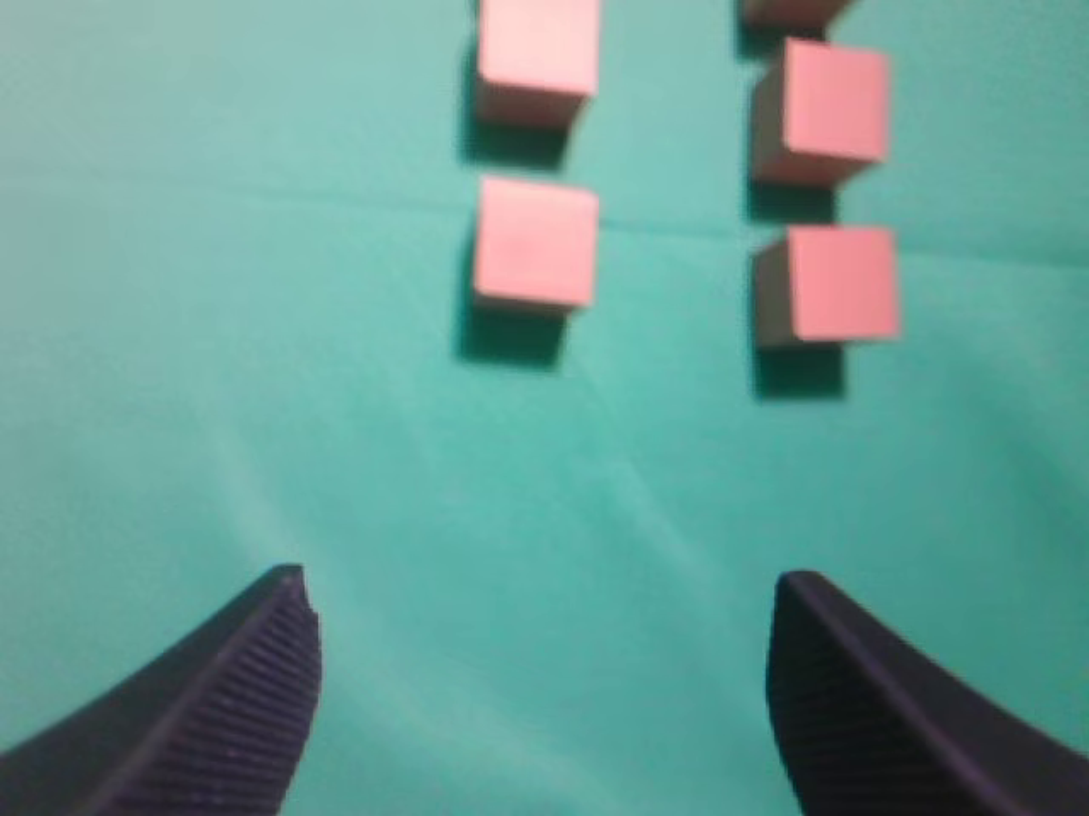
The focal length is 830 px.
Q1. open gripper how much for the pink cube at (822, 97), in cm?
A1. 4 centimetres

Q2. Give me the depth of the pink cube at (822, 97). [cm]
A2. 24 centimetres

